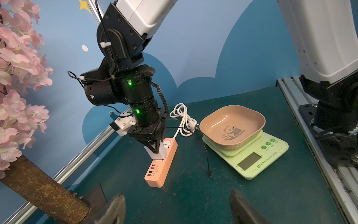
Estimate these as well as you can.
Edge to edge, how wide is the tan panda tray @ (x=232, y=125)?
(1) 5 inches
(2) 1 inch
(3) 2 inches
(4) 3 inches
(1)
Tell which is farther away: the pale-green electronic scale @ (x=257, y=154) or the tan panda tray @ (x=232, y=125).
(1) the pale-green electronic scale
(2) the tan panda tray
(2)
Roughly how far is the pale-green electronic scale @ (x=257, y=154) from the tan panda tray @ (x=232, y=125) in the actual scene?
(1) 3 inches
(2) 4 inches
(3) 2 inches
(2)
